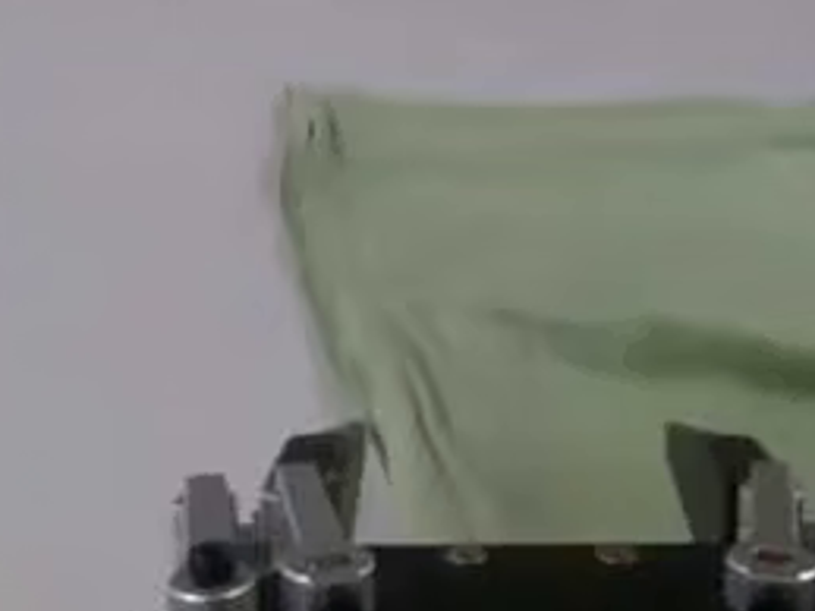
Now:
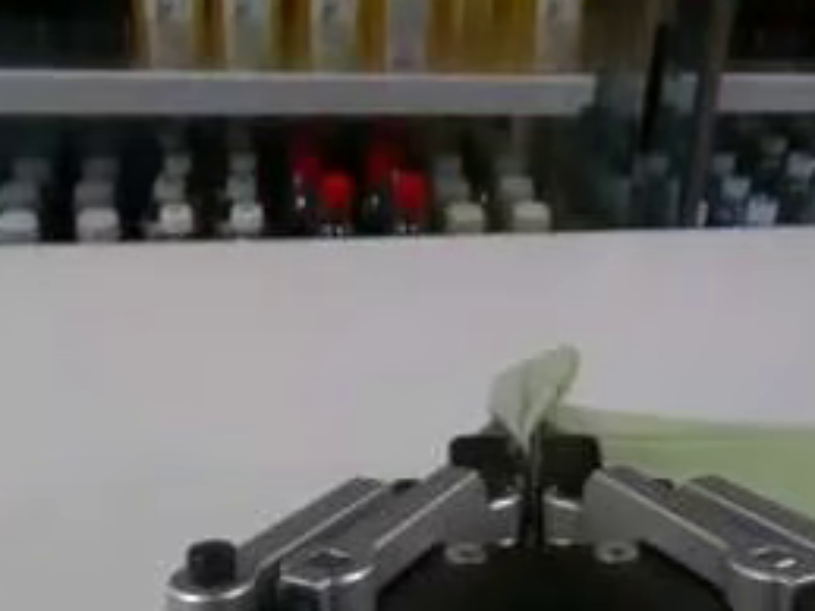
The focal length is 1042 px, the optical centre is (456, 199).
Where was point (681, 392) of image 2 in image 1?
[581, 30]
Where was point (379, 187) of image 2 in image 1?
out of view
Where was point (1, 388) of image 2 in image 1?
out of view
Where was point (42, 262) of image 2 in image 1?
out of view
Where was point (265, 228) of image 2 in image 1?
out of view
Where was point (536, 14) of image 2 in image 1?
out of view
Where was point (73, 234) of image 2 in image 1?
out of view
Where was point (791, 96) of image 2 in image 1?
out of view
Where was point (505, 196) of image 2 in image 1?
out of view
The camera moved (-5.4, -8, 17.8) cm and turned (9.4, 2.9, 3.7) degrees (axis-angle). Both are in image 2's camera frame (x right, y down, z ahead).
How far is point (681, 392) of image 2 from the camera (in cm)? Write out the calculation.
Match in image 1: (581, 30)
Lens distortion: small
Without the rotation = (581, 30) rotated by (-9.4, -2.9, -3.7) degrees = (521, 197)
Shift in y = 197 - 392 = -195 px
Pixels from centre = 197 - 199 = -2 px
Depth = (focal length * move down - pixels from centre * move ahead) / shift = (1042 * (-8) - (-2) * 17.8) / (-195) = (-8336 - (-35.6)) / (-195) = -8300.4 / (-195) = 42.6 cm
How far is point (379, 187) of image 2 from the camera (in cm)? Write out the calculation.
Match in image 1: out of view, so can't triangulate
Depth by eye: about 104.6 cm
